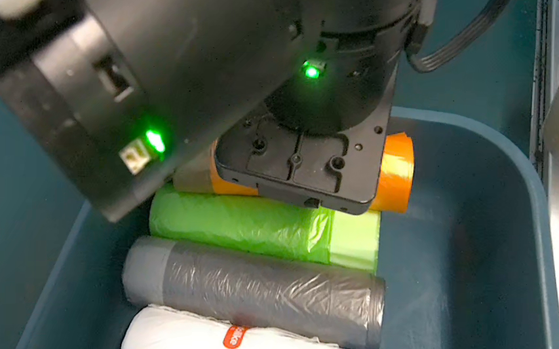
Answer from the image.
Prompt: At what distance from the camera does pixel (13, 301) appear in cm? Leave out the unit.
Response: 30.2

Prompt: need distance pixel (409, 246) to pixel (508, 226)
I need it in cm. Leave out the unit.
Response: 6.4

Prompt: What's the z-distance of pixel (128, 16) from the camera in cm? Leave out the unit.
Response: 6.6

